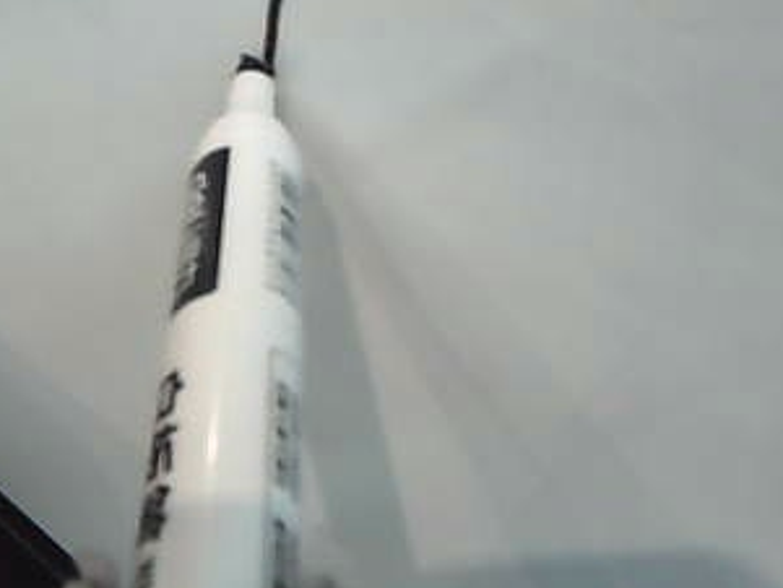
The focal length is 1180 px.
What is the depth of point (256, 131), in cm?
15.2
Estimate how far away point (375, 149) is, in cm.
17.4
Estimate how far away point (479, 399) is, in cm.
18.0
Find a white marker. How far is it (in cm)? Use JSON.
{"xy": [217, 508], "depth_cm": 10.2}
